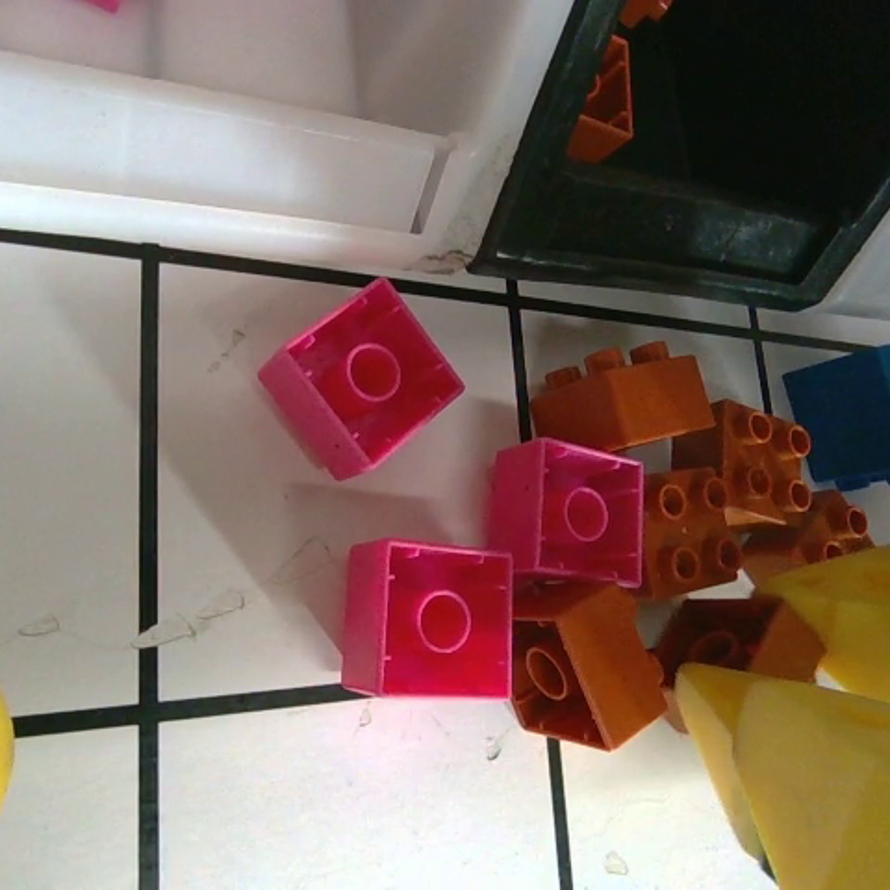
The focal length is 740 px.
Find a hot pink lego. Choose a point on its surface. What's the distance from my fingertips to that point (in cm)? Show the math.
Where the fingertips would meet: at (370, 716), depth ≈ 9.4 cm
Hot pink lego: at (568, 501), depth ≈ 17.3 cm
Ahead = object depth - fingertip depth = 17.3 - 9.4 = 7.9 cm
Right of the fingertips ≈ 4.8 cm
Down from the fingertips ≈ -2.2 cm
Distance = √(ahead² + right² + down²) = √(7.9² + 4.8² + (-2.2)²) = 9.5 cm
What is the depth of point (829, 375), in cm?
23.5
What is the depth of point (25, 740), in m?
0.139
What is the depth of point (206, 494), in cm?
16.2
